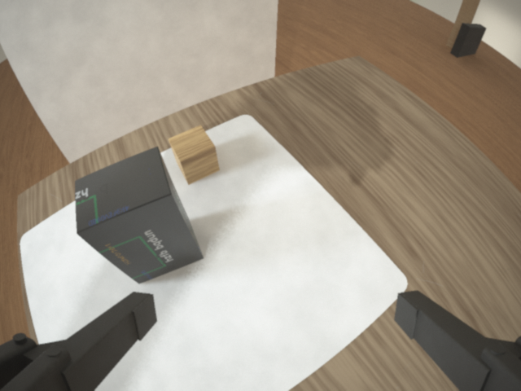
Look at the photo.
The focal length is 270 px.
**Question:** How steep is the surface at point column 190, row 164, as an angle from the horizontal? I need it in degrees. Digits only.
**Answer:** 90

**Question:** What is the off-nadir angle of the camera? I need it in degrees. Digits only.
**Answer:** 34

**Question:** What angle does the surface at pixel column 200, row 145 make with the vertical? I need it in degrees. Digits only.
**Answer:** 90

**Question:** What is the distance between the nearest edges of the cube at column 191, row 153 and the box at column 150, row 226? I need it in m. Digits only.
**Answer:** 0.04

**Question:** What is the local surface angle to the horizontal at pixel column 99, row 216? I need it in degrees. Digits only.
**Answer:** 0

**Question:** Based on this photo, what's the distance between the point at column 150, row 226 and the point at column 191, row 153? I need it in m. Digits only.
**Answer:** 0.11

